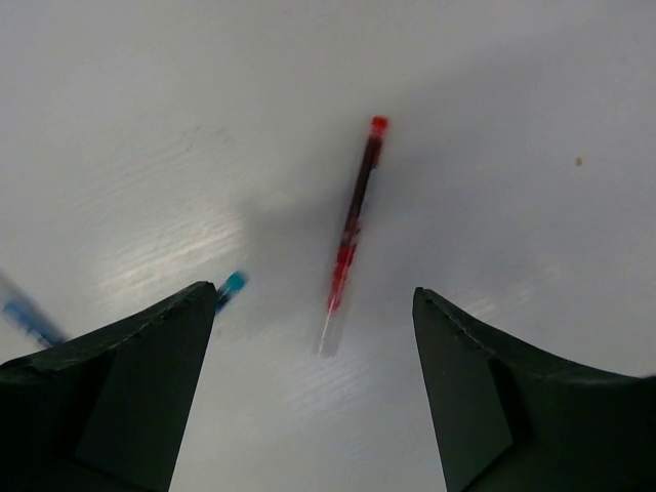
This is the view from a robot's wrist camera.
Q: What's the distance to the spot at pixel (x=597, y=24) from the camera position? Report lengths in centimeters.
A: Roughly 22.8 cm from the viewpoint.
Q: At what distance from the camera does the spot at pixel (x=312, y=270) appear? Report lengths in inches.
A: The camera is 9.3 in from the spot at pixel (x=312, y=270).
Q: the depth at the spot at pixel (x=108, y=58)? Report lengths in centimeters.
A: I'd say 21.5 cm.
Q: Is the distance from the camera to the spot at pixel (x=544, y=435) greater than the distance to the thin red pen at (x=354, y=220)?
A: No
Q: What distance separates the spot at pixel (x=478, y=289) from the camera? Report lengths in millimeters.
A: 246 mm or so.
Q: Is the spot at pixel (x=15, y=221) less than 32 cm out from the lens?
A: Yes
